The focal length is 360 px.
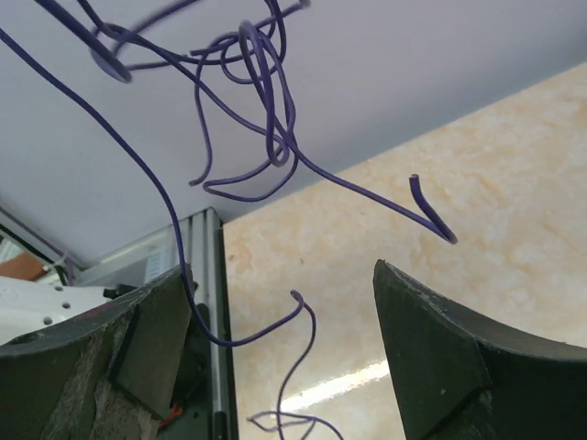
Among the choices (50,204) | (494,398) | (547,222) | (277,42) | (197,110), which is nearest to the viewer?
(494,398)

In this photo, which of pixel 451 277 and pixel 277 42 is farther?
pixel 277 42

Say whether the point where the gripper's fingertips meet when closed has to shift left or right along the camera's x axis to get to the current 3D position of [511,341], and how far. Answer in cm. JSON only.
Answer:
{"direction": "right", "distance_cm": 4.8}

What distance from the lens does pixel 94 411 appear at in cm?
7.2

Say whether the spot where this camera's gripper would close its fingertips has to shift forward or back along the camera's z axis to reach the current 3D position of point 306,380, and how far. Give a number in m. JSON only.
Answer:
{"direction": "forward", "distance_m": 0.234}

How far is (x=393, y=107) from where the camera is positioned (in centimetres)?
59.0

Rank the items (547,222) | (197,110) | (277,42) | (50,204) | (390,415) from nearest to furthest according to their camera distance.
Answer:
1. (390,415)
2. (547,222)
3. (277,42)
4. (197,110)
5. (50,204)

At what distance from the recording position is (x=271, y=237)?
0.550 meters

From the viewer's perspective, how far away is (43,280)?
692 millimetres

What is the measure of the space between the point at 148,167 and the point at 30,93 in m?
0.176

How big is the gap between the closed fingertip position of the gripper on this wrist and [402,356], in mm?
57

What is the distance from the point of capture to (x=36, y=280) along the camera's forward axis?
2.303ft

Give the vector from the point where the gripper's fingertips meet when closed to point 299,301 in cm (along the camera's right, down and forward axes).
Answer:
(1.1, 7.8, 30.4)

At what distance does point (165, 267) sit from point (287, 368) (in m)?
0.293

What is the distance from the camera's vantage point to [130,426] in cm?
8.9

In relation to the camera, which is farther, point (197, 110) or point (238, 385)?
point (197, 110)

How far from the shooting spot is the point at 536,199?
0.419 meters

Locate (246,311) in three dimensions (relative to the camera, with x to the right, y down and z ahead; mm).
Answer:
(-62, 116, 475)

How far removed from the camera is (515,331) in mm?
83

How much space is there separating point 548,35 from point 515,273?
0.427 m

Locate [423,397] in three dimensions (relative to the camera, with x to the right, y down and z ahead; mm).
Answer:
(35, 47, 97)

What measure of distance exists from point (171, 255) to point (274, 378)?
0.301 meters

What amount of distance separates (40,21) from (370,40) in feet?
1.392

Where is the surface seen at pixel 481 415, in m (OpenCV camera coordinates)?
(0.036, 0.037, 0.068)

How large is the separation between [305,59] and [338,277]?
0.313 meters

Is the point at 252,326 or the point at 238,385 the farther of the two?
the point at 252,326

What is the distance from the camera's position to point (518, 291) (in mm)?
359
